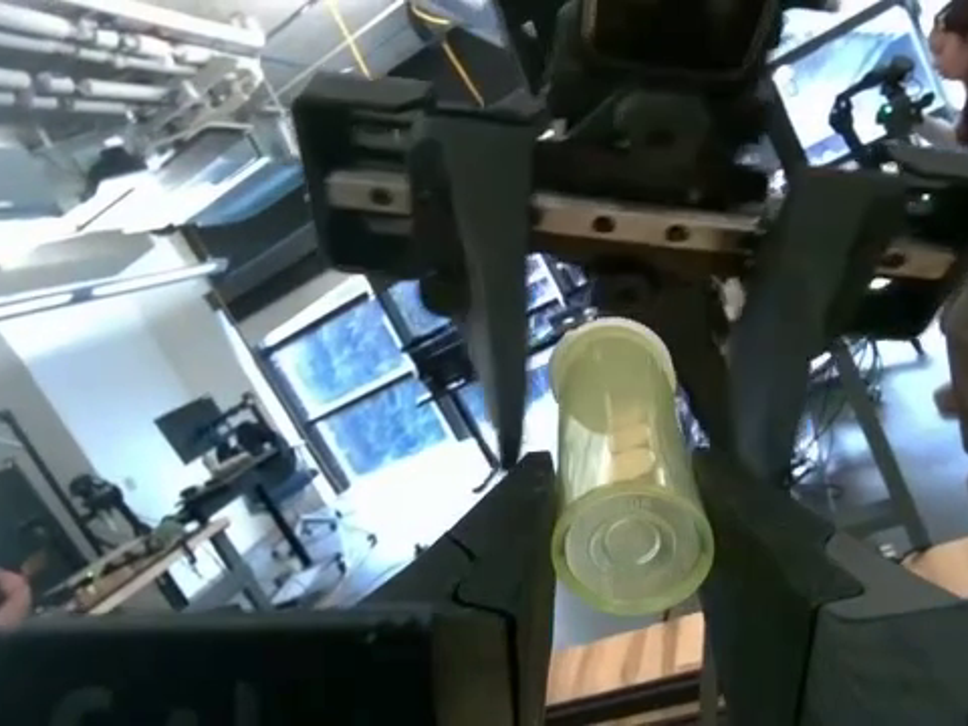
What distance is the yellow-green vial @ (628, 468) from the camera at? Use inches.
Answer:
3.7 in
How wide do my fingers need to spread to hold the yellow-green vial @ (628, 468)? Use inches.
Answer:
0.8 in
